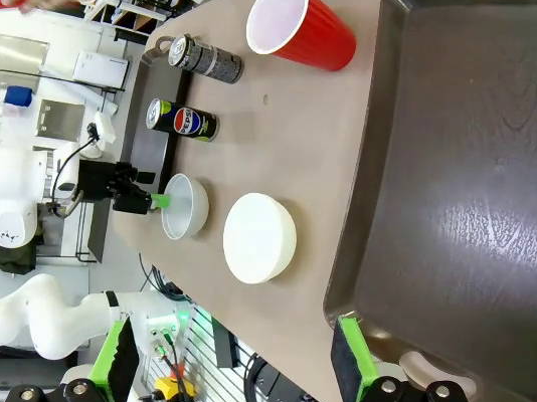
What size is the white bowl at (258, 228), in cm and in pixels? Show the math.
True size ≈ 10.7 cm
Edge pixels: (259, 194), (259, 282)
Apparent size = 282 - 194 = 88 px
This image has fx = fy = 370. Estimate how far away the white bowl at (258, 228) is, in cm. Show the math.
Distance from the camera = focal length * true size / apparent size = 370 * 10.7 / 88 = 45.0 cm
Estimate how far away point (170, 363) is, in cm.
88.8
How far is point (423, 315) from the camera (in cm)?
30.2
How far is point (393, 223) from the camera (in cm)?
33.8
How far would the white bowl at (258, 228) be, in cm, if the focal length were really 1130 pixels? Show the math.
Distance from the camera = focal length * true size / apparent size = 1130 * 10.7 / 88 = 137.4 cm
